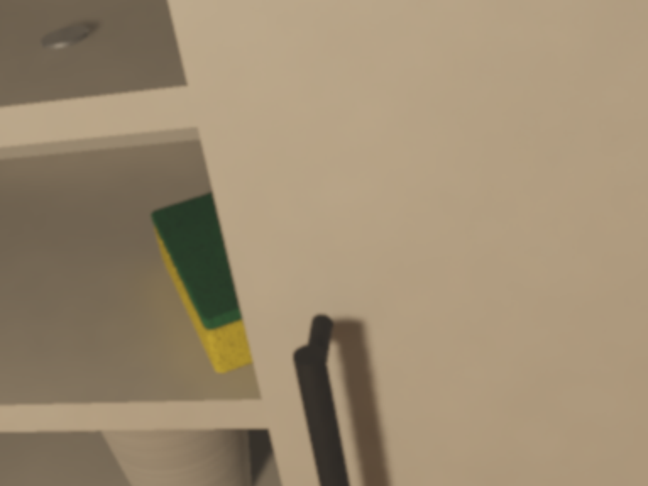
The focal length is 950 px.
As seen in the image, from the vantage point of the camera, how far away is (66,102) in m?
0.326

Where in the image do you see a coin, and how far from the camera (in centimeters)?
[65,36], 38.1 centimeters

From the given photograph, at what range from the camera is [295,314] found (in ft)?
1.139

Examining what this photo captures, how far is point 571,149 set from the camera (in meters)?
0.301

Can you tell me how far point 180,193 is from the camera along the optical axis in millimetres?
554

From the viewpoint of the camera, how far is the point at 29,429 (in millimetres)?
417

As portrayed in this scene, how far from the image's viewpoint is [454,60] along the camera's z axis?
289mm

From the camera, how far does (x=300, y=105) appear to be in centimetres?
30.1

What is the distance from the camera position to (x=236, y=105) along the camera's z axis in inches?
11.95
